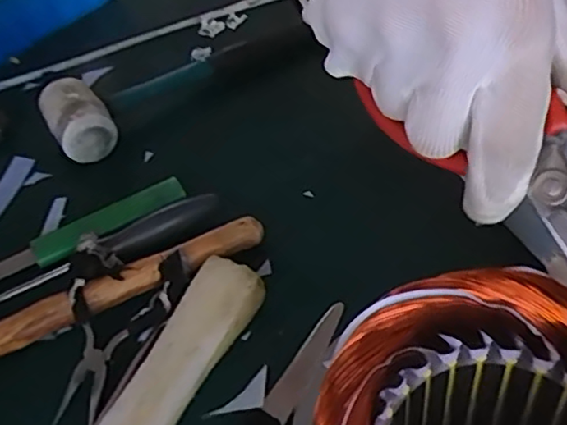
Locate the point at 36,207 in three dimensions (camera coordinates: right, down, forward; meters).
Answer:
(-0.190, -0.004, 0.481)

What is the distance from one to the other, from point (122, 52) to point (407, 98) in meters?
0.46

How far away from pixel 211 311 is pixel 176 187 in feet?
0.42

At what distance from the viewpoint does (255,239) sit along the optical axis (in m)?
0.43

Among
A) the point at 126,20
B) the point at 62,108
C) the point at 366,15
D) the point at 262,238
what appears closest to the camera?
the point at 366,15

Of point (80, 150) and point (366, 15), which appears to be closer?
point (366, 15)

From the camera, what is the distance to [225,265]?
39.8cm

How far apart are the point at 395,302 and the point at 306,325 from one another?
175mm

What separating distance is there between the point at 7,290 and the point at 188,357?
0.15 m

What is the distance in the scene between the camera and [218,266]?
0.40 m

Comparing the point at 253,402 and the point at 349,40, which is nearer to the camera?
the point at 349,40

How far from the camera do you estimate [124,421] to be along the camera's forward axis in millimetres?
338

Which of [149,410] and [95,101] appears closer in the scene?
[149,410]

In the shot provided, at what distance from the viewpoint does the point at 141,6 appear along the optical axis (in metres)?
0.70

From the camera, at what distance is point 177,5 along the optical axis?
2.527 feet

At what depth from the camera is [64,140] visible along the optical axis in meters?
0.49

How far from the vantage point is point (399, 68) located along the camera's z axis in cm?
20.6

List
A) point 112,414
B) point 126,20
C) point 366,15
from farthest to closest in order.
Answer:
point 126,20
point 112,414
point 366,15

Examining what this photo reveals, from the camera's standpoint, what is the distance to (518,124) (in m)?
0.20

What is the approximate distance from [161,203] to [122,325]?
0.10 m

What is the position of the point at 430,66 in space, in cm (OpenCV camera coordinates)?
(4.7, -4.6, 19.8)

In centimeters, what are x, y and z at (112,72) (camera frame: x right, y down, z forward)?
(-16.3, -13.4, 59.8)

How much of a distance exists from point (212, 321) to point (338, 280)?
0.316ft
